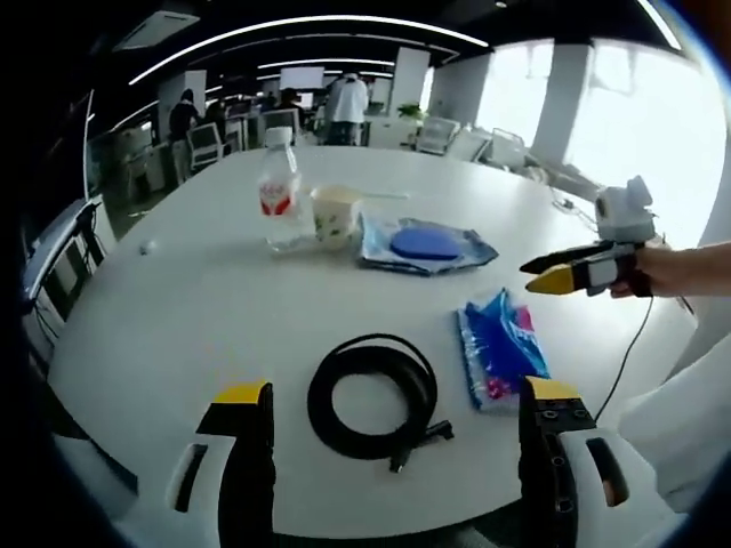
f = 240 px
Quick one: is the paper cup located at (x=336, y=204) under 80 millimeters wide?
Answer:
yes
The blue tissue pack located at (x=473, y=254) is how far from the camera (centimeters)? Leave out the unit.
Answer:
37.5
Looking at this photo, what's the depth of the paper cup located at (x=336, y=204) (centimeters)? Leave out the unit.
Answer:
29.1
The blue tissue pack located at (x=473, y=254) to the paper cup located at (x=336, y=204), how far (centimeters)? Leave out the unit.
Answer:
22.6
